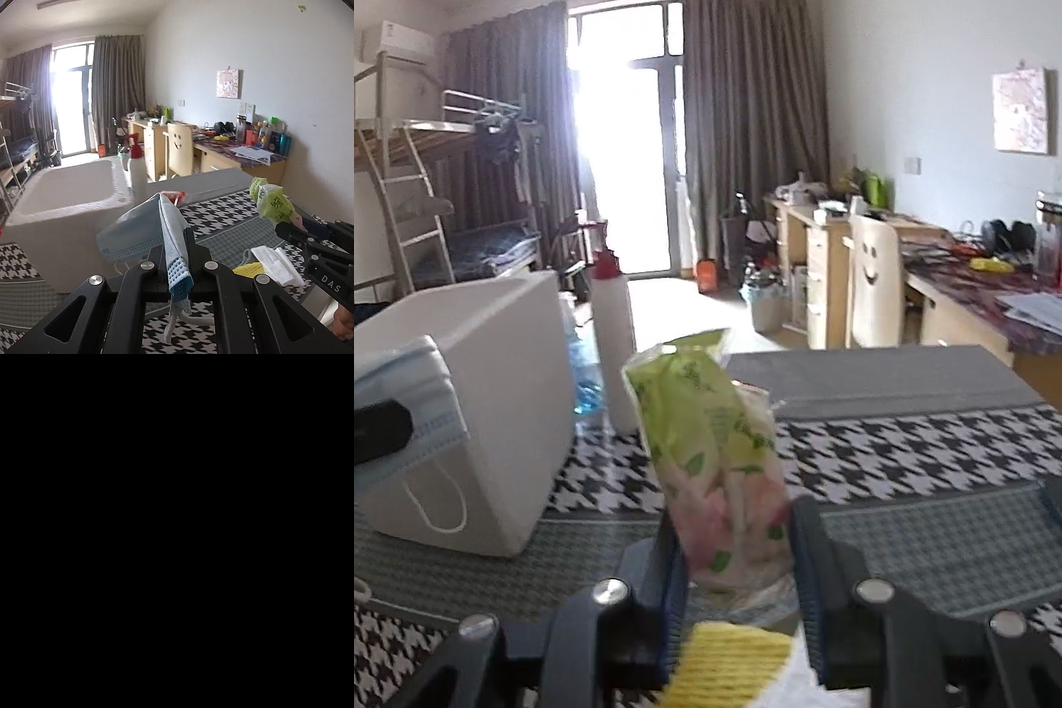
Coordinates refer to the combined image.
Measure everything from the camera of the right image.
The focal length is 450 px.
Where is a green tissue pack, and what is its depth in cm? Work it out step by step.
Pixel: (718, 451)
Opposite edges: (682, 347), (759, 586)
Size in the image = sqrt((759 - 682)^2 + (586 - 347)^2) = 251 px
Real size: about 6.8 cm
Distance = focal length * real size / size in the image = 450 * 6.8 / 251 = 12.2 cm
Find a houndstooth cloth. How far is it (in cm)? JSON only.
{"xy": [923, 458], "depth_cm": 37.6}
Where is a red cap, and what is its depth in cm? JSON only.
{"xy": [605, 264], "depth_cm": 37.1}
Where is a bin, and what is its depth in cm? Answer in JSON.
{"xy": [492, 407], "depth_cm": 24.8}
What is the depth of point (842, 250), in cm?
176.7
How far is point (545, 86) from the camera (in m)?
2.866
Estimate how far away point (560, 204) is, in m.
3.341
